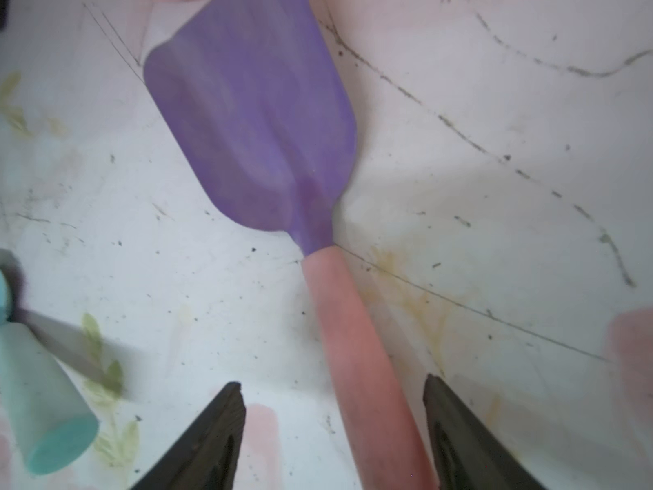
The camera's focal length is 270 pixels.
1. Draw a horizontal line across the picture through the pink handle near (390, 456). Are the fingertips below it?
no
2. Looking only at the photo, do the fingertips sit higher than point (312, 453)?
yes
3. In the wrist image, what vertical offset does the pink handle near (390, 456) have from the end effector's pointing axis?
down 0.5 centimeters
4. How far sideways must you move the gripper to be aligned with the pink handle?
right 1.8 centimeters
